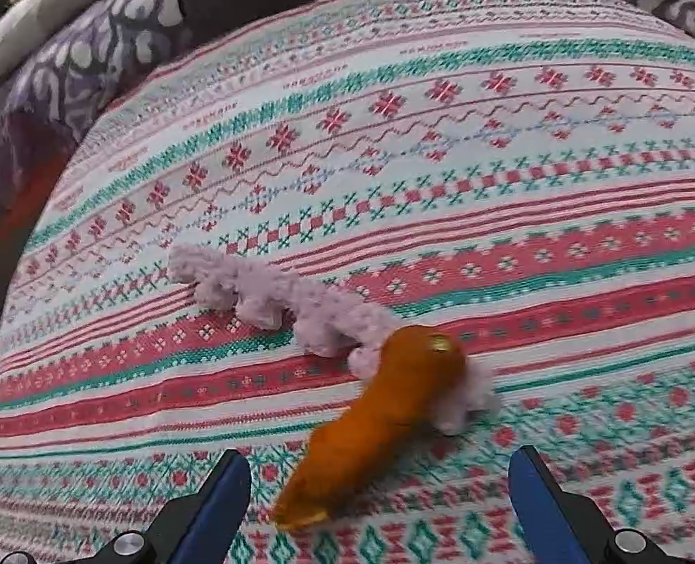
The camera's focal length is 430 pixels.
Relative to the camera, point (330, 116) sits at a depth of 21.7 cm.
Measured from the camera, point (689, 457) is 10.2 cm away.
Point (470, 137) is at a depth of 18.7 cm.
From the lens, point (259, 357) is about 17.3 cm away.
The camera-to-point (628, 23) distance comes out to 21.0 cm.
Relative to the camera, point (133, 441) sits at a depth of 17.6 cm.
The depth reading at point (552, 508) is 7.8 cm.
